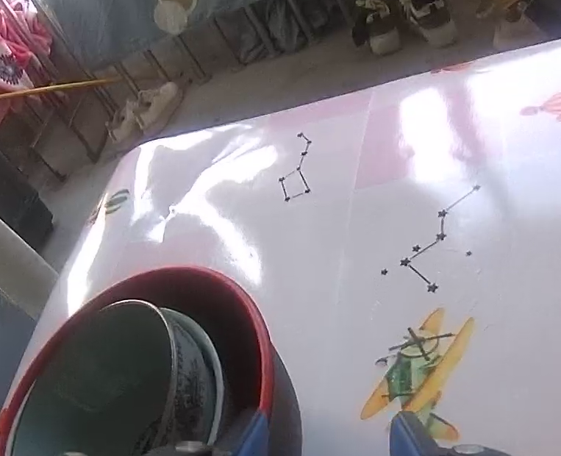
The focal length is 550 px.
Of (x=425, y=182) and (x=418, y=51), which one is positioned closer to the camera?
(x=425, y=182)

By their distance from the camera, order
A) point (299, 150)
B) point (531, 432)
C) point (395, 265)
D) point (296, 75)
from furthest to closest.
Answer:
1. point (296, 75)
2. point (299, 150)
3. point (395, 265)
4. point (531, 432)

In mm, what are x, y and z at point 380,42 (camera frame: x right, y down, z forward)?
(258, -505, 1409)

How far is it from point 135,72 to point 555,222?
2071 mm

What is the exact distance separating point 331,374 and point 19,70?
94.05 inches

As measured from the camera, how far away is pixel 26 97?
2.21 m

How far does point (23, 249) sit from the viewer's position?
4.176 ft

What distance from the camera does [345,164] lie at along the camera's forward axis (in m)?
0.37

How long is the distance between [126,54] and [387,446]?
6.672 feet

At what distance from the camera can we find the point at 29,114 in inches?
87.74

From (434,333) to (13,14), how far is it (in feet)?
8.06

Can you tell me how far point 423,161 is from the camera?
1.109 ft

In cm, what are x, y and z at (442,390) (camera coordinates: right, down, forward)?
(7.2, 7.1, 22.9)

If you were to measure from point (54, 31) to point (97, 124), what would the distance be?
18.87 inches

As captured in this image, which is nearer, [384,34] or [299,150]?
[299,150]

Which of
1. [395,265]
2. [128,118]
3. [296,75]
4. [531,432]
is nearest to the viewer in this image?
[531,432]

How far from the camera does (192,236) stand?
0.41m

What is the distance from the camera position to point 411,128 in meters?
0.37

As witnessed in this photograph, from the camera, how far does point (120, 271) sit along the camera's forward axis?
1.380 ft

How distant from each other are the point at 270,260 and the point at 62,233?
5.300 feet

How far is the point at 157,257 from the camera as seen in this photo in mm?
409

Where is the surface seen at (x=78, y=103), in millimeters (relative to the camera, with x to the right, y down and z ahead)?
(-866, -549, 2216)
